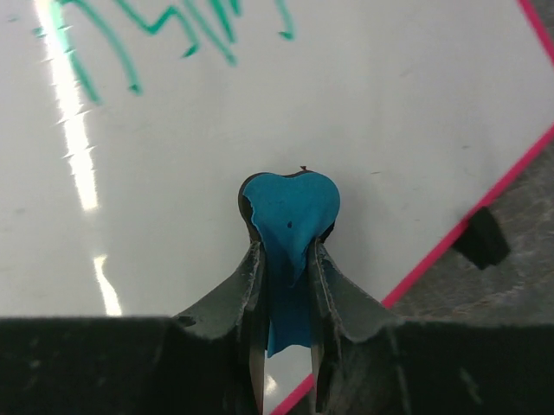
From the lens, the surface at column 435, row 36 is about 187 millimeters away.
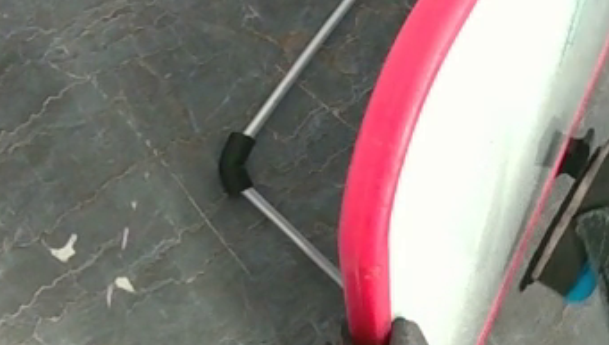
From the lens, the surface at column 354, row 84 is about 370 millimeters away.
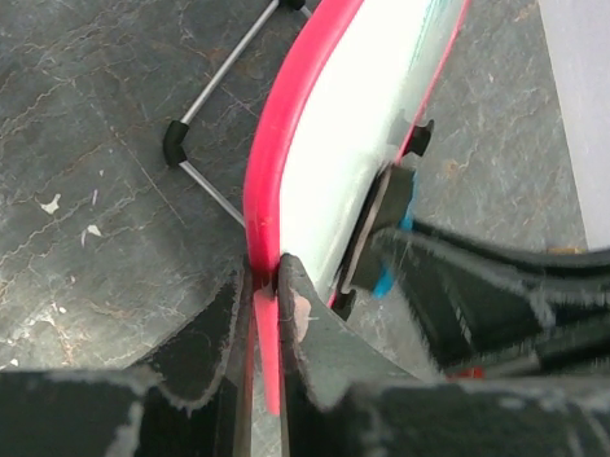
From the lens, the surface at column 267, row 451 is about 360 millimeters away.
